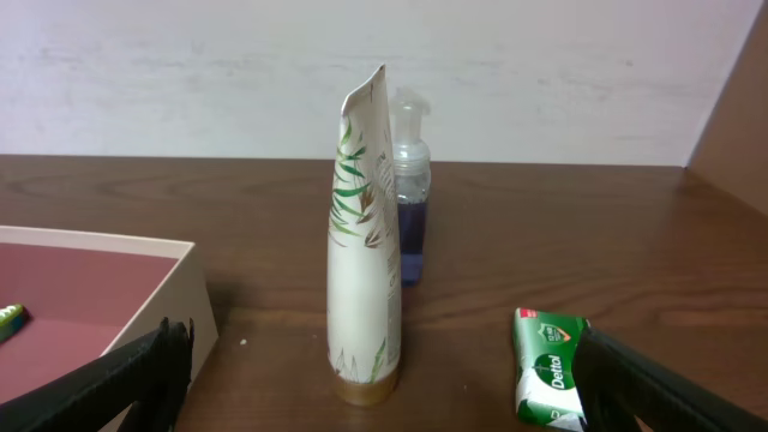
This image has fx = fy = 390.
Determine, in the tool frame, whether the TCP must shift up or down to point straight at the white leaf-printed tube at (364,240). Shift down.
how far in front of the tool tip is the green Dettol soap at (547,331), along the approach 157 mm ahead.
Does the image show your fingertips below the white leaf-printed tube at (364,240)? Yep.
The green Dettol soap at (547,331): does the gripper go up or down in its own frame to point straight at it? You'd move down.
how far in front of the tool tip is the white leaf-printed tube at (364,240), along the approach 104 mm ahead.
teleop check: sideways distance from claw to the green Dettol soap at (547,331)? Approximately 124 mm to the right.
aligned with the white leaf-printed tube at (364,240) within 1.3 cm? Nope.
